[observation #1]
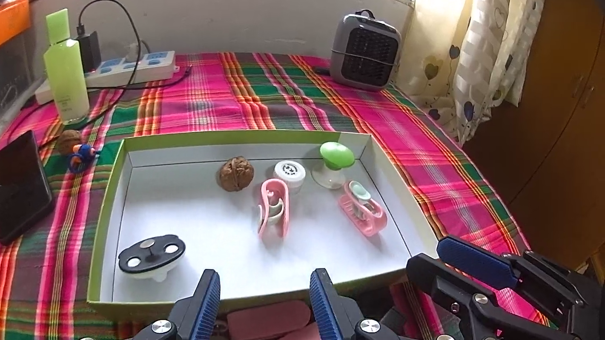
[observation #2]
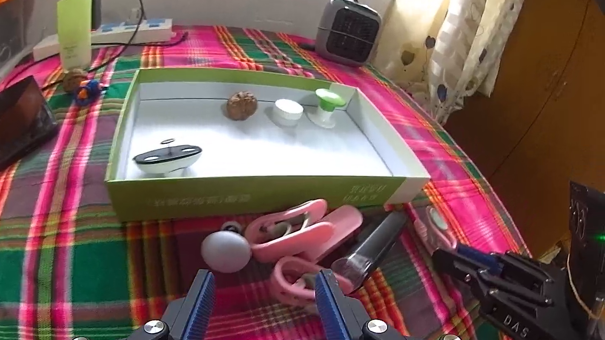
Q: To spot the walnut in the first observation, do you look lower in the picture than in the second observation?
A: Yes
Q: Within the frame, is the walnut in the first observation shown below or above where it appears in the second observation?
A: Below
